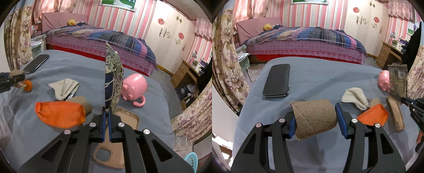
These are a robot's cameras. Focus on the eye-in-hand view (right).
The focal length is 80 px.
Query: Which has the larger depth value, point (363,25) or point (316,53)?
Result: point (363,25)
Query: depth of point (291,48)
(Unit: m)
Result: 1.049
Query: Based on this photo, what's the distance between the grey cloth located at (318,74) and the cardboard roll located at (314,118), in m?
Result: 0.213
Query: What's the distance from my viewpoint to the grey cloth located at (318,74), in m?
Result: 0.289
Query: Report the depth value at the black phone located at (277,81). (Unit: m)
Result: 0.235
Query: Estimate the camera's range to the cardboard roll located at (314,118). (Unit: m)
Result: 0.089
Query: For this image, determine the depth of point (310,152). (Unit: m)
Result: 0.119
